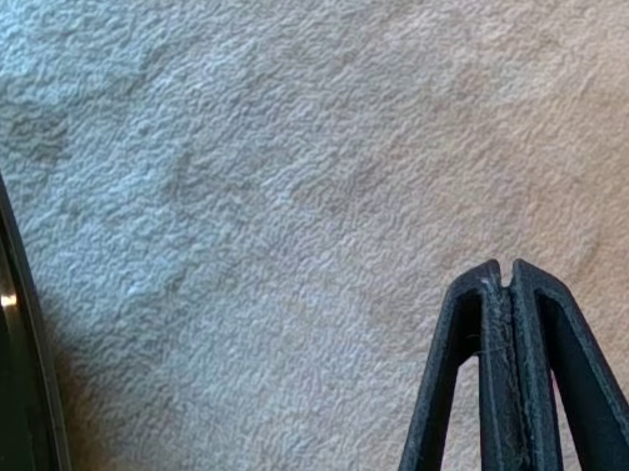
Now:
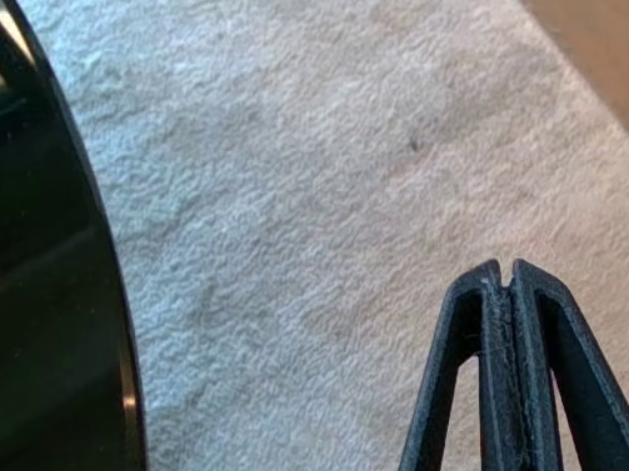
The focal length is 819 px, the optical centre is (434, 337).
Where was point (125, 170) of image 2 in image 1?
[78, 13]
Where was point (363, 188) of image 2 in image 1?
[358, 33]
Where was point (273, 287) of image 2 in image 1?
[257, 155]
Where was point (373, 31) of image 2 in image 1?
out of view
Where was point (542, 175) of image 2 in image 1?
[569, 16]
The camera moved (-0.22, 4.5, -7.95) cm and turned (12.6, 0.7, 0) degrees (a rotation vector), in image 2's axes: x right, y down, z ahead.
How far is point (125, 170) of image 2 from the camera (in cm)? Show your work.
In image 1: (78, 13)
Lens distortion: small
With the camera's turn undone = (78, 13) rotated by (-12.6, -0.7, 0) degrees = (87, 206)
Parallax in x = 87 − 125 = -38 px
Pixels from centre = 87 − 434 = -347 px
Depth = (focal length × move right − pixels from centre × move ahead) ÷ parallax = (819 × (-0.22) − (-347) × (-7.95)) ÷ (-38) = (-180.18 − 2758.65) ÷ (-38) = -2938.83 ÷ (-38) = 77.3 cm
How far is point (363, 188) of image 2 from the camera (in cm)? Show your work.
In image 1: (358, 33)
Lens distortion: small
With the camera's turn undone = (358, 33) rotated by (-12.6, -0.7, 0) degrees = (352, 225)
Parallax in y = 225 − 188 = 37 px
Pixels from centre = 225 − 337 = -112 px
Depth = (focal length × move down − pixels from centre × move ahead) ÷ parallax = (819 × 4.5 − (-112) × (-7.95)) ÷ 37 = (3685.5 − 890.4) ÷ 37 = 2795.1 ÷ 37 = 75.5 cm
